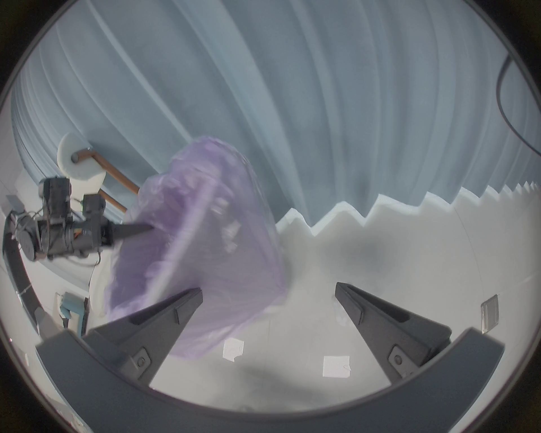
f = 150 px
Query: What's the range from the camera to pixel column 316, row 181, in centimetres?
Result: Looks like 41.5cm.
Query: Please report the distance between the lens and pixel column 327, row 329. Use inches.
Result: It's about 14.2in away.
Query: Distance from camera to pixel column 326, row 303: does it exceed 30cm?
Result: Yes.
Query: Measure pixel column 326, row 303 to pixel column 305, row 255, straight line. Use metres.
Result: They're about 0.188m apart.
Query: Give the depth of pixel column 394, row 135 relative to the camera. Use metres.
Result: I'd estimate 0.289m.
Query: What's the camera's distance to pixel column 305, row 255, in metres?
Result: Roughly 0.535m from the viewpoint.
